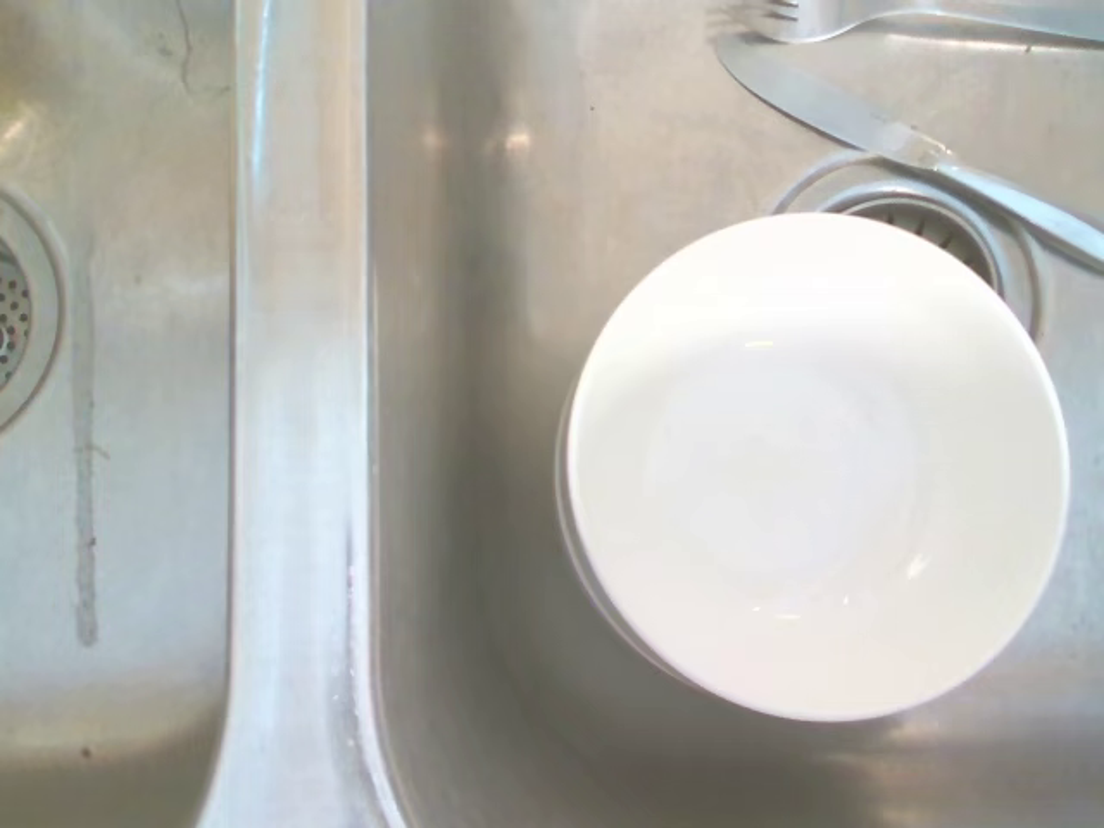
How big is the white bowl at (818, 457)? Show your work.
Actual size ~ 15.0 cm
Edge pixels: (815, 214), (815, 718)
Size in pixels = 718 - 214 = 504 px
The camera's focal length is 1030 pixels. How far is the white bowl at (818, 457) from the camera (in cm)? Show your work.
Depth = focal length * actual size / size in pixels = 1030 * 15.0 / 504 = 30.7 cm
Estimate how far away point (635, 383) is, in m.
0.319
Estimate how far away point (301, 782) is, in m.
0.208
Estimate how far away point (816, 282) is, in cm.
32.2
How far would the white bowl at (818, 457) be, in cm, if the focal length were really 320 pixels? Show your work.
Depth = focal length * actual size / size in pixels = 320 * 15.0 / 504 = 9.5 cm
